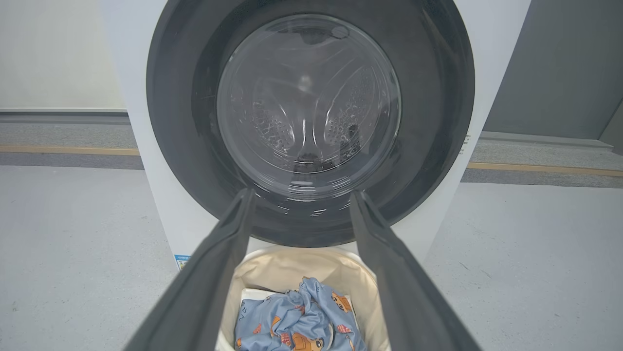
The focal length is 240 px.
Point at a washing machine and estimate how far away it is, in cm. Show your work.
Location: (308, 103)
Opposite edges: (135, 134), (479, 134)
Apparent size = 479 - 135 = 344 px
Actual size ≈ 60.7 cm
Distance = focal length × actual size / apparent size = 240 × 60.7 / 344 = 42.3 cm
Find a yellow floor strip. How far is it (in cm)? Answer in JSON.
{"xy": [524, 167], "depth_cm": 124.1}
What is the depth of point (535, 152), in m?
1.383
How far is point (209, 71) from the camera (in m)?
0.358
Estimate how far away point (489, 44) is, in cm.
33.9
